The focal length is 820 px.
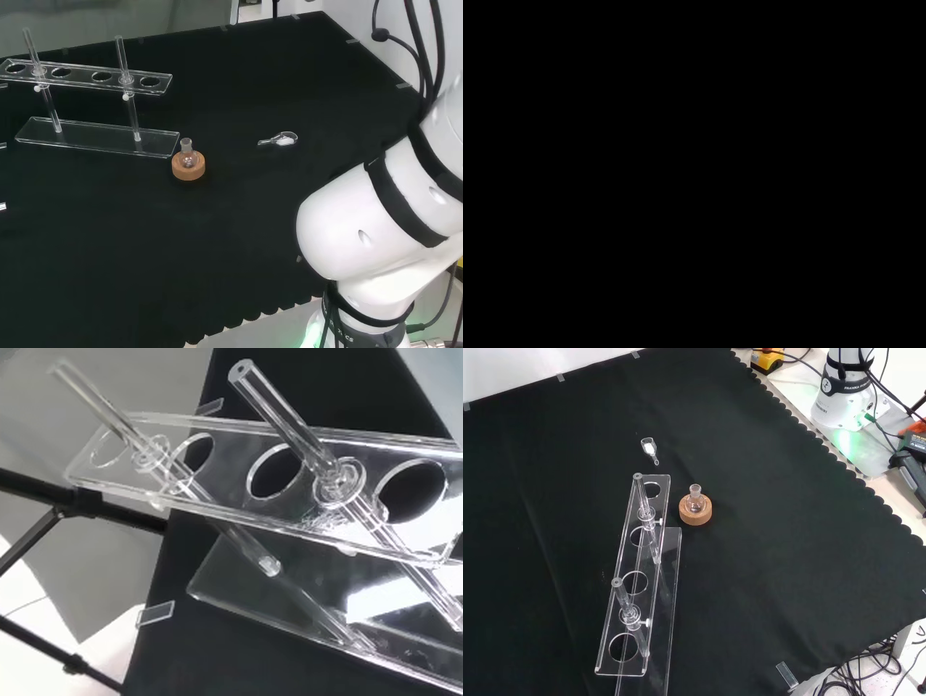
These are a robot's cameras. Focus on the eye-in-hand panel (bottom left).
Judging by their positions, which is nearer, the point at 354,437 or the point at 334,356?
the point at 354,437

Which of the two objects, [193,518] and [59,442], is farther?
[59,442]

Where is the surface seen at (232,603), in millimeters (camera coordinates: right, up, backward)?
(2, -75, -762)

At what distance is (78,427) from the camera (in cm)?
174.2

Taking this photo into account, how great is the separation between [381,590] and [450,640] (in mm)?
82

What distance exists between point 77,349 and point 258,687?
1.10 metres

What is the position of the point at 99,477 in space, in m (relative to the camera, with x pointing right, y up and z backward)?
(-0.105, 0.036, -0.667)

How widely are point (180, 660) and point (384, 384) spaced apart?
0.34 meters

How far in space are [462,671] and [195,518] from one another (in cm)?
38.6

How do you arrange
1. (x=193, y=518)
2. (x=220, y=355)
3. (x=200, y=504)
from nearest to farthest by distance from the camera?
(x=200, y=504)
(x=193, y=518)
(x=220, y=355)

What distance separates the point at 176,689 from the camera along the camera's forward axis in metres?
0.75

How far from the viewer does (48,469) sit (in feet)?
5.88

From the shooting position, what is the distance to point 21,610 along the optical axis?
2.30 metres

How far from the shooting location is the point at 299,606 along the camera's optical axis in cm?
70.7

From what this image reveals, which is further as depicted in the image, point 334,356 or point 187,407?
point 187,407

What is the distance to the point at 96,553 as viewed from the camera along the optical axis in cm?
165.6

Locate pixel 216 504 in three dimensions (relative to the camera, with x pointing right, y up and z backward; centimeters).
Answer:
(-1.0, 1.2, -54.7)

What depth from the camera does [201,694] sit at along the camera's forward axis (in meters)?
0.73

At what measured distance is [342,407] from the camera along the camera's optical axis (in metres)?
0.84

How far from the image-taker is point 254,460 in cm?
54.9

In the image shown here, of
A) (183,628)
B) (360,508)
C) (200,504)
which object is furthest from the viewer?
(183,628)

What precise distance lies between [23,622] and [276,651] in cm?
167.6

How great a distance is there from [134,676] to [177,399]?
0.99 meters
